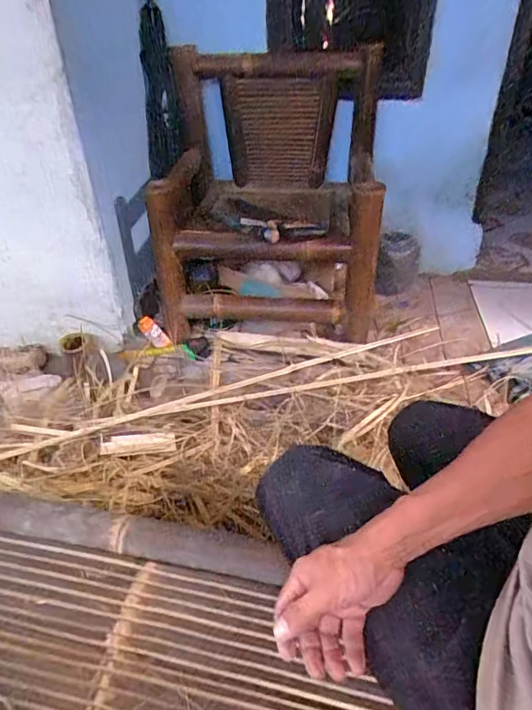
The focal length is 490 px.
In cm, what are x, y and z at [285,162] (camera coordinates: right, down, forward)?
(5.8, -56.9, 143.7)

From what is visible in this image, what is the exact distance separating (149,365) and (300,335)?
0.44 meters

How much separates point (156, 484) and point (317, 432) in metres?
0.38

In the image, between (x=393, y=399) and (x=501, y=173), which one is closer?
(x=393, y=399)

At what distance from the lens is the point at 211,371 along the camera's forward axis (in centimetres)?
131.5

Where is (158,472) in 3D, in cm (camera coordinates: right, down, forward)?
(-22.6, 24.7, 102.6)

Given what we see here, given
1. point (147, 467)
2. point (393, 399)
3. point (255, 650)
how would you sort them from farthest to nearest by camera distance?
point (393, 399) → point (147, 467) → point (255, 650)

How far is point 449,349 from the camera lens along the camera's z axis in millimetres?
1435

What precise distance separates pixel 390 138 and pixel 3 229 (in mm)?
1135

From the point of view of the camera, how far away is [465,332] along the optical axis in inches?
58.28

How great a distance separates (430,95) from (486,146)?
0.24 meters

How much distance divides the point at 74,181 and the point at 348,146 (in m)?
0.81

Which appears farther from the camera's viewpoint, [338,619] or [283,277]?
[283,277]

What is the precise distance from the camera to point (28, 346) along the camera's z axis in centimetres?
143.9

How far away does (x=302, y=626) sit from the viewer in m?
0.44

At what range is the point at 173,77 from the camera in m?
1.33

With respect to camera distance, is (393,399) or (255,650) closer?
(255,650)

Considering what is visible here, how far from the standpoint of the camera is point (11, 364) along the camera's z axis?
135.2 cm

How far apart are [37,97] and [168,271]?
22.33 inches

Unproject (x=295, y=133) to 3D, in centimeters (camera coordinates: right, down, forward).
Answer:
(8.4, -62.2, 136.8)

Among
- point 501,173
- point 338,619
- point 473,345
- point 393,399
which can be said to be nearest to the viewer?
point 338,619

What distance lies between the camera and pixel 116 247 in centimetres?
133.5

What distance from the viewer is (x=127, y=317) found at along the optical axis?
1.44 metres
